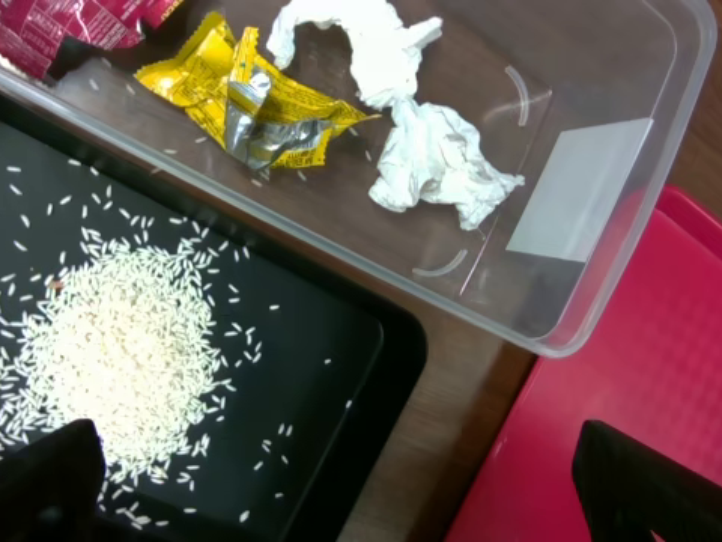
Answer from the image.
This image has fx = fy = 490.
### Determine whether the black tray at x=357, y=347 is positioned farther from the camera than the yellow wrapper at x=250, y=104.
yes

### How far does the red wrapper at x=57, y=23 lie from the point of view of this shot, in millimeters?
The depth is 210 mm.

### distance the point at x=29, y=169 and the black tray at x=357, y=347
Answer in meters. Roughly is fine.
That's roughly 0.20 m.

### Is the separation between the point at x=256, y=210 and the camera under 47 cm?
yes

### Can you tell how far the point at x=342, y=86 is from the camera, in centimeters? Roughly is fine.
Its depth is about 28 cm.

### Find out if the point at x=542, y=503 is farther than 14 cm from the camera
yes

